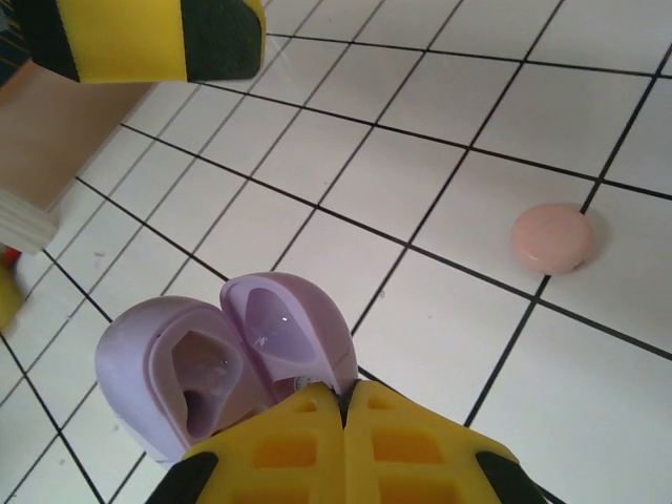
<question>Point x=597, y=370: more than 6 inches from the lens or not?</question>
<answer>yes</answer>
<question>What is the depth separation between the case at x=221, y=368 and point x=431, y=151, the farther of the two?</question>
<answer>roughly 10.8 inches</answer>
<question>If I drew a straight line from the case at x=221, y=368 to the round pink disc at x=551, y=238, how long would it be?</question>
<answer>roughly 9.6 inches</answer>
<question>Estimate the distance between the camera and point x=573, y=261.</question>
<answer>roughly 10.1 inches</answer>
